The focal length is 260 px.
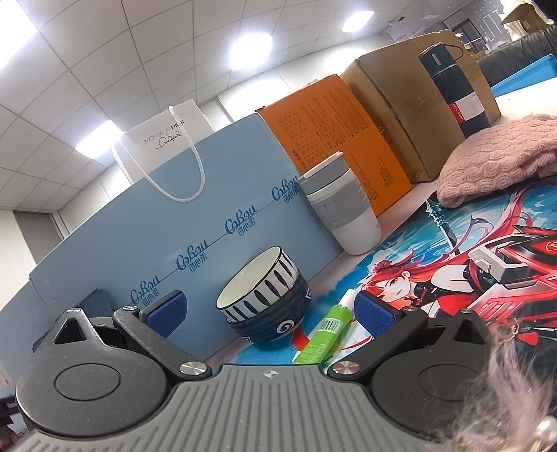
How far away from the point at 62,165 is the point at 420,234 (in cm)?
365.4

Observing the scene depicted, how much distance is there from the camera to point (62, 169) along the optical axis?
2526mm

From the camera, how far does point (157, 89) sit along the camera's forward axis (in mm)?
2602

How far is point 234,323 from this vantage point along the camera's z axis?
0.953ft

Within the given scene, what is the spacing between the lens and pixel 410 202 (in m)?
0.415

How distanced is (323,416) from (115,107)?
323.2 cm

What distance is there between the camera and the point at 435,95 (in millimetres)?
404

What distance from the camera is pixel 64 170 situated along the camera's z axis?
2594 millimetres

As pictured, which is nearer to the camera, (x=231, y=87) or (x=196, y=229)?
(x=196, y=229)

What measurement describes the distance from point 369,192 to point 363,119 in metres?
0.145

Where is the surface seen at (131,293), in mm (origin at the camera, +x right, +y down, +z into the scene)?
(-194, 89, 325)

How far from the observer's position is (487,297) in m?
0.144

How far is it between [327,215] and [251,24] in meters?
3.151

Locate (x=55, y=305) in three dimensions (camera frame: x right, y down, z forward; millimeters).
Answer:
(-326, 114, 285)

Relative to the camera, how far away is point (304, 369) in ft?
0.186

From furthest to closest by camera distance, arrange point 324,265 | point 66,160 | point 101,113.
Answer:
point 66,160 > point 101,113 > point 324,265

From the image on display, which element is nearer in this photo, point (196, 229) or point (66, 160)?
point (196, 229)

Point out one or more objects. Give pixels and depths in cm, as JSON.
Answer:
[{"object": "bench", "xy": [411, 205], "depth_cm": 40.2}, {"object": "orange carton", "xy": [334, 139], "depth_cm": 45.1}, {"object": "anime desk mat", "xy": [470, 278], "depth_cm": 17.4}]
